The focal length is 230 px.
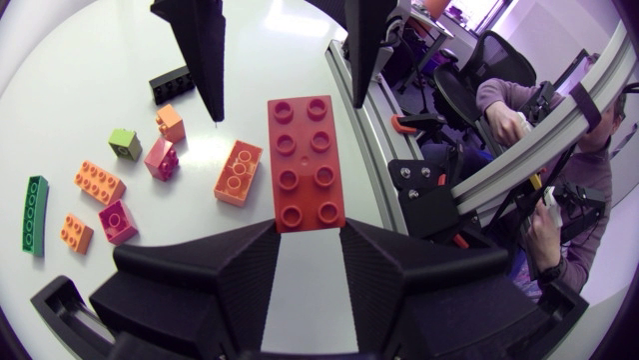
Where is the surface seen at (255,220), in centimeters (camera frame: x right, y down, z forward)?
(-5.4, 5.8, 21.8)

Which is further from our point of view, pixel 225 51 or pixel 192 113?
pixel 225 51

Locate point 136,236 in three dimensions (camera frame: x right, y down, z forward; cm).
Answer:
(-16.9, 7.2, 16.6)

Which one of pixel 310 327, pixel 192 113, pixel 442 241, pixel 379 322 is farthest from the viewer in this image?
pixel 192 113

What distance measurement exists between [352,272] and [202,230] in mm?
166

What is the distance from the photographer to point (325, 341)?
0.566 feet

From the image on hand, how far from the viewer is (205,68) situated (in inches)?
3.92

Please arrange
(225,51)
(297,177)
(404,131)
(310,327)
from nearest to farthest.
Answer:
(297,177), (310,327), (404,131), (225,51)

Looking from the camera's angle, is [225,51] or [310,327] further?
[225,51]

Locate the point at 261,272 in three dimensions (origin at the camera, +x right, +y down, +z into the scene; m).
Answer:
(-0.017, 0.040, 0.075)

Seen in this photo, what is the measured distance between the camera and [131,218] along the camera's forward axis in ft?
0.542

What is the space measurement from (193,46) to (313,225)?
4.17 inches

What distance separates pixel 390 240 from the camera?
65 millimetres

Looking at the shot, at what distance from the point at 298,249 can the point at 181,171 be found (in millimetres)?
148

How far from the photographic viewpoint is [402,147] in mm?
285

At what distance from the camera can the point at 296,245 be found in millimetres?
218

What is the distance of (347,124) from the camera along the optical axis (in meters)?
0.331

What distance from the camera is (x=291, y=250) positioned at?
21.4 centimetres

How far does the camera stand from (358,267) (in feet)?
0.242

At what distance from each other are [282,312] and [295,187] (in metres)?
0.151

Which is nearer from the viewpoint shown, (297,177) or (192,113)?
(297,177)

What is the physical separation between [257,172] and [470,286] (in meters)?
0.231

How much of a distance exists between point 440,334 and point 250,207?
0.704 ft
